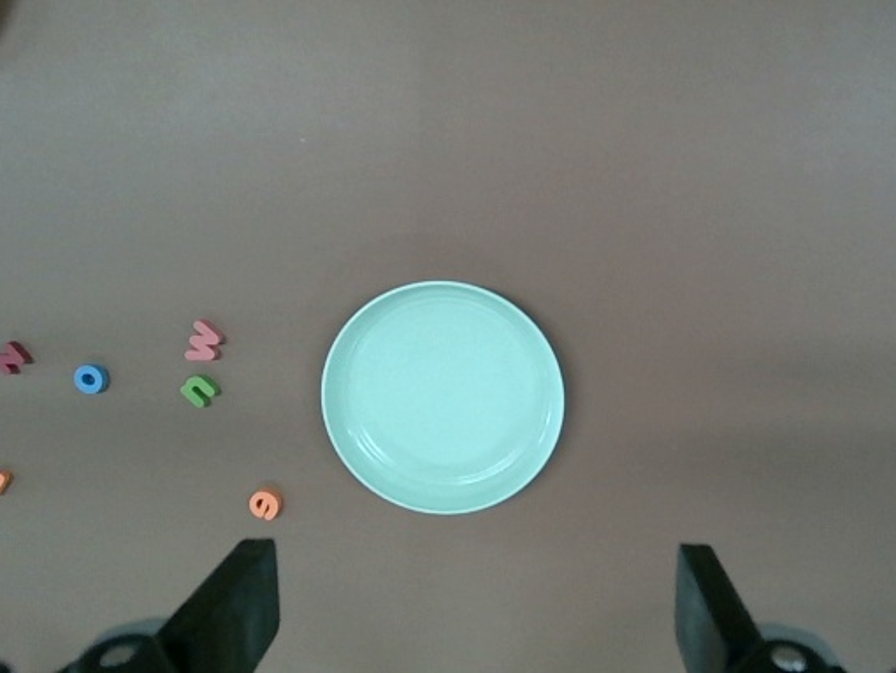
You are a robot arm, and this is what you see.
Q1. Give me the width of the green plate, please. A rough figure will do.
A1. 20 cm

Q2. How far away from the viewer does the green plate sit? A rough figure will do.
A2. 58 cm

